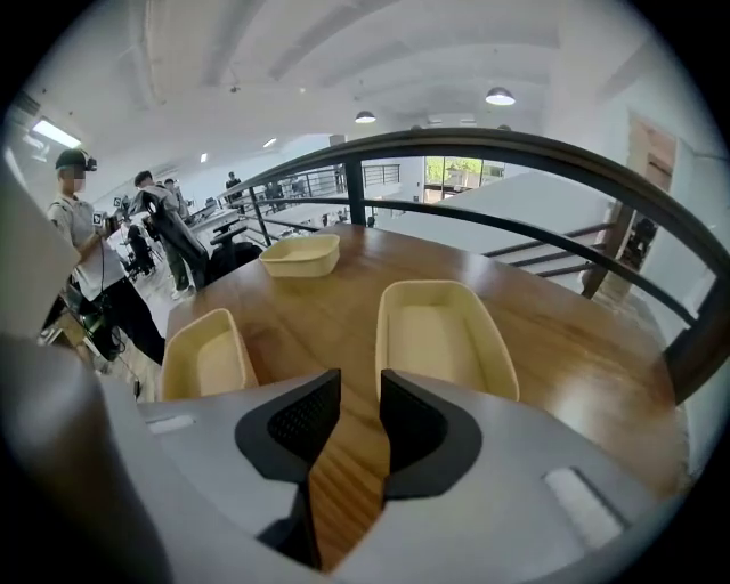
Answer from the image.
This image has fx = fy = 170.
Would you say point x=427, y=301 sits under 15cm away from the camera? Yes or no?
No.
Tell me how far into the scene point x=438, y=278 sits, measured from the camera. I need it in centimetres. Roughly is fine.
29cm.
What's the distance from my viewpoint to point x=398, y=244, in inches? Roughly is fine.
16in.
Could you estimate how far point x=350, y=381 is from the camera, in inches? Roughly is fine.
7in.
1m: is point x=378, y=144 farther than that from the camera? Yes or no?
No.
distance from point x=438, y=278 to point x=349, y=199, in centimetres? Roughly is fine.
55cm.
